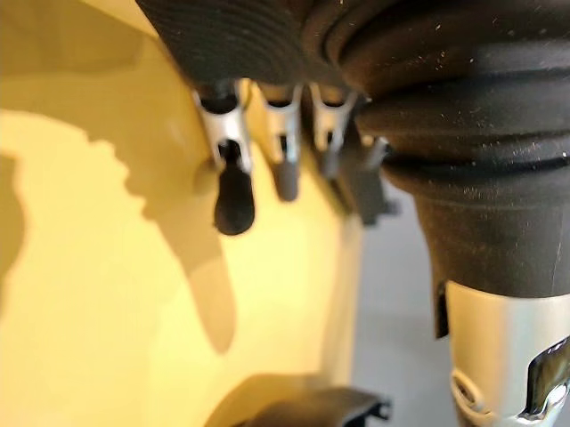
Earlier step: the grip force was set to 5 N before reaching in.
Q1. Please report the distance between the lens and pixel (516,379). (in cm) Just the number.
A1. 6.3

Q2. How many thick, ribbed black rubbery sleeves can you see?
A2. There is one thick, ribbed black sleeve.

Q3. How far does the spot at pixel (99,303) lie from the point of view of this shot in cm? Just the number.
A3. 7.8

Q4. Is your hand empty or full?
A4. Empty

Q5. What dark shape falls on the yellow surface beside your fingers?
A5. The shadow of your hand

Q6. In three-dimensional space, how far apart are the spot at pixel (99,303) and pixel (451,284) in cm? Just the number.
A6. 9.7

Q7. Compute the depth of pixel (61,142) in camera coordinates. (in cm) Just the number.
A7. 7.3

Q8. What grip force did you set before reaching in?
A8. 5 N

